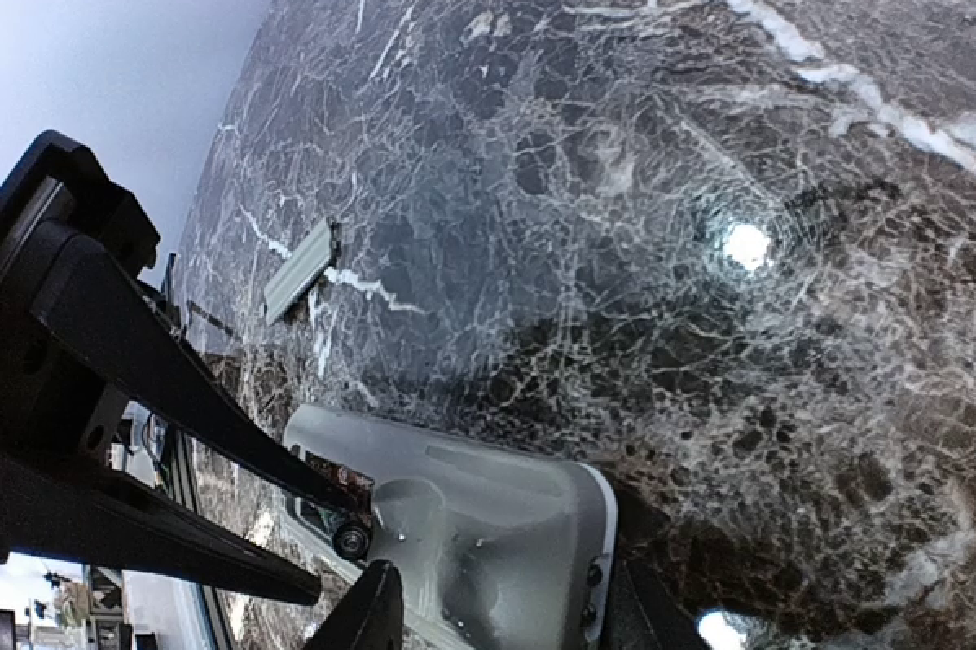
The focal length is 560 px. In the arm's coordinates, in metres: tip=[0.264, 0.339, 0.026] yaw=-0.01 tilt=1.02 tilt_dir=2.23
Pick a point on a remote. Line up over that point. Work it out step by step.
Remote: at (488, 523)
Spot straight below the gripper: (508, 587)
Error right in the picture ~ -0.005 m
Error up in the picture ~ 0.012 m
Picture right, in the arm's axes = (cos(yaw), sin(yaw)) = (cos(-0.01), sin(-0.01)) = (1.000, -0.010)
Picture up, in the arm's axes = (-sin(yaw), cos(yaw)) = (0.010, 1.000)
Move = error right * picture right + error up * picture up = -0.005 * (1.000, -0.010) + 0.012 * (0.010, 1.000) = (-0.005, 0.012) m
Goal = tip + move = (0.264, 0.339) + (-0.005, 0.012) = (0.259, 0.351) m
Length of the move = sqrt((-0.005)**2 + 0.012**2) = 0.013 m
Lined up before moving (within 0.02 m)? 0.013 < 0.02, so yes
